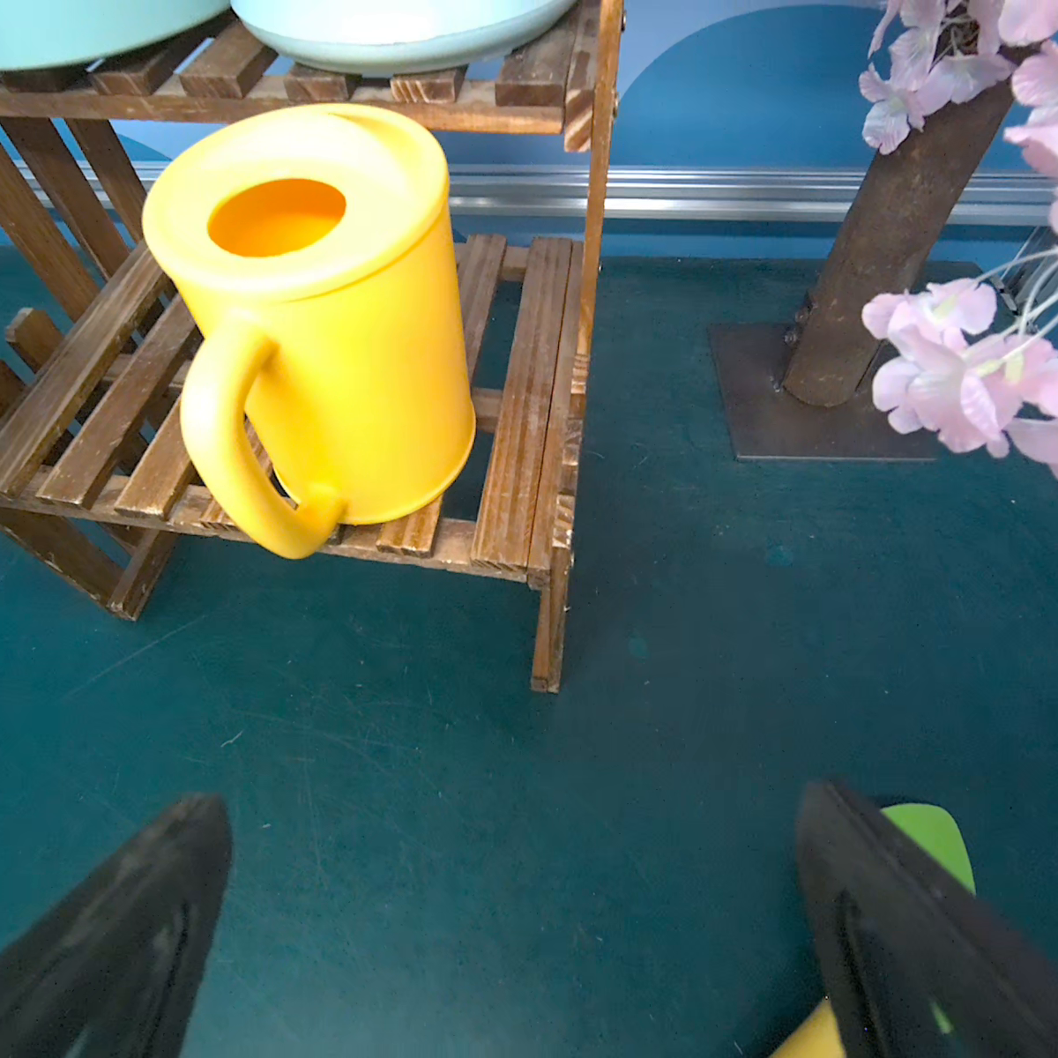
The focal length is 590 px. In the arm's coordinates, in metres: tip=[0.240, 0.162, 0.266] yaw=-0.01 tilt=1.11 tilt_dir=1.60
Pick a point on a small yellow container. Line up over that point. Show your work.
Small yellow container: pixel (356, 365)
Where the gripper would land: (529, 941)
Gap right in the picture ~ -0.048 m
Gap up in the picture ~ 0.129 m
Picture right, in the arm's axes = (cos(yaw), sin(yaw)) = (cos(-0.01), sin(-0.01)) = (1.000, -0.010)
Picture up, in the arm's axes = (-sin(yaw), cos(yaw)) = (0.010, 1.000)
Move = gap right * picture right + gap up * picture up = -0.048 * (1.000, -0.010) + 0.129 * (0.010, 1.000) = (-0.047, 0.129) m
Goal = tip + move = (0.240, 0.162) + (-0.047, 0.129) = (0.193, 0.291) m
Length of the move = sqrt((-0.047)**2 + 0.129**2) = 0.137 m
Lined up before moving (within 0.02 m)? 0.137 >= 0.02, so no
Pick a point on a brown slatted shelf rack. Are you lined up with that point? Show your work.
Brown slatted shelf rack: pixel (68, 465)
Where the gripper would land: (529, 941)
Gap right in the picture ~ -0.216 m
Gap up in the picture ~ 0.167 m
Picture right, in the arm's axes = (cos(yaw), sin(yaw)) = (cos(-0.01), sin(-0.01)) = (1.000, -0.010)
Picture up, in the arm's axes = (-sin(yaw), cos(yaw)) = (0.010, 1.000)
Move = gap right * picture right + gap up * picture up = -0.216 * (1.000, -0.010) + 0.167 * (0.010, 1.000) = (-0.214, 0.169) m
Goal = tip + move = (0.240, 0.162) + (-0.214, 0.169) = (0.026, 0.331) m
Length of the move = sqrt((-0.214)**2 + 0.169**2) = 0.273 m
Lined up (within 0.02 m)? 0.273 >= 0.02, so no
